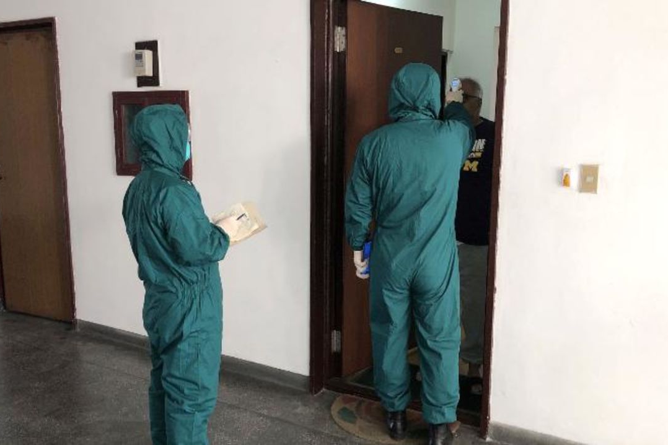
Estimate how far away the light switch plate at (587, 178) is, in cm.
216.6
